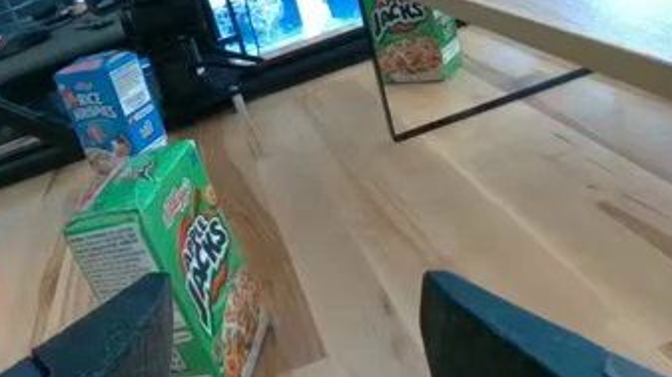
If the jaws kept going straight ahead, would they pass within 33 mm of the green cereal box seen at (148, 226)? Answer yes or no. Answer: no
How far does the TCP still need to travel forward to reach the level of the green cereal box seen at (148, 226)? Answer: 0.152 m
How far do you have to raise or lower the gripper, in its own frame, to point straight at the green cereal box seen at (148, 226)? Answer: down by 0.055 m
